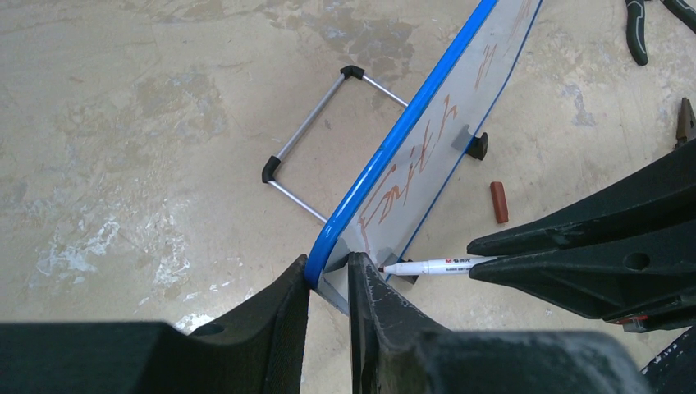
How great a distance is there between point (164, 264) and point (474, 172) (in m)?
0.311

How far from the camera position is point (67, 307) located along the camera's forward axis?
28.5cm

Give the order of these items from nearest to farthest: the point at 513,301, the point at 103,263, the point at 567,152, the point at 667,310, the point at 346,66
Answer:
the point at 667,310
the point at 103,263
the point at 513,301
the point at 346,66
the point at 567,152

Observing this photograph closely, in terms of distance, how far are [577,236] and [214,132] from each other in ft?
1.005

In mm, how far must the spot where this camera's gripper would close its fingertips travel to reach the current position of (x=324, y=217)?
185

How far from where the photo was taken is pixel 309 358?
305mm

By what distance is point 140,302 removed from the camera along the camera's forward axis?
0.966 ft

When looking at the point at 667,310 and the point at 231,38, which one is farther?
the point at 231,38

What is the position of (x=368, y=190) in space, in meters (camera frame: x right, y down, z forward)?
(0.005, -0.004, 0.128)

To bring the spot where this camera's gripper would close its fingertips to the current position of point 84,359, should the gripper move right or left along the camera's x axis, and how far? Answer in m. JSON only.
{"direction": "left", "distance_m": 0.016}

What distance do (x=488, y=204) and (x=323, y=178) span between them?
0.172m

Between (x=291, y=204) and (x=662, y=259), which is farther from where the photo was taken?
(x=291, y=204)

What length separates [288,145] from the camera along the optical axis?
34.2 cm

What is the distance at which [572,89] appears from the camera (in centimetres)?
41.5

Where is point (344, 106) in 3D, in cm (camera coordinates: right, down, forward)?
(-0.9, -9.7, 36.4)

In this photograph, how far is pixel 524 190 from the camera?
0.375 m

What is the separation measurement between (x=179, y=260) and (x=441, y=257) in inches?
9.47

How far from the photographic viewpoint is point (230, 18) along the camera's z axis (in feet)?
1.202

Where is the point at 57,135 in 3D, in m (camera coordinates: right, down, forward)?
(-0.266, -0.058, 0.314)

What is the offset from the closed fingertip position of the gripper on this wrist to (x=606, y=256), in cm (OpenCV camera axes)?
(13.0, 0.3, 2.0)

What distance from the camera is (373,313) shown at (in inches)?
3.28

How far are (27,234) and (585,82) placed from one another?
23.36 inches

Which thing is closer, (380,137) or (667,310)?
(667,310)

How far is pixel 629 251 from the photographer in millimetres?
162

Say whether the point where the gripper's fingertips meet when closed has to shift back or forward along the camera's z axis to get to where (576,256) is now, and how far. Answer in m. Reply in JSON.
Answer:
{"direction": "forward", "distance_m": 0.028}

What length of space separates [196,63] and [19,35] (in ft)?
0.522

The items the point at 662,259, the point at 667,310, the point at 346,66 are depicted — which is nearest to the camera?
the point at 662,259
